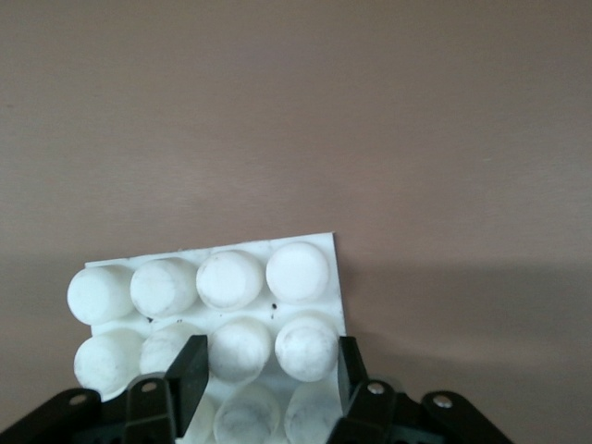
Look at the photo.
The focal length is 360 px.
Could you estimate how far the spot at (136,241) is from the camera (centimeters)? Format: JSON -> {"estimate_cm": 18.3}
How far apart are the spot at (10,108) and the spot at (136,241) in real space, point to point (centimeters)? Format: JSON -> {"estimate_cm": 10.5}
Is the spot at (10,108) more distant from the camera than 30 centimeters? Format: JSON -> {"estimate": false}
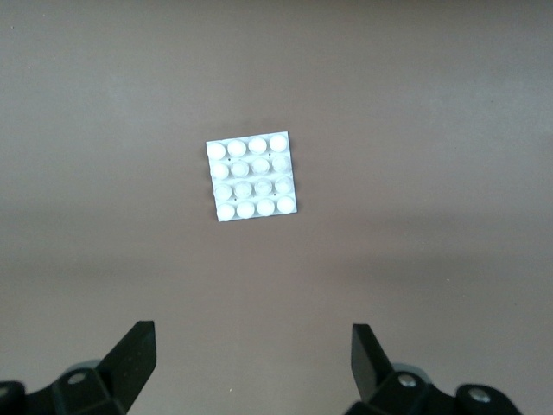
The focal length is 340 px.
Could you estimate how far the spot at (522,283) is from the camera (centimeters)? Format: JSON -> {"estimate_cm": 55.6}
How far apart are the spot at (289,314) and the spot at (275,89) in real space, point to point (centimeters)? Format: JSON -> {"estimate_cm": 36.7}
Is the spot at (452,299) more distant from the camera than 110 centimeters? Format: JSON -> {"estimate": false}
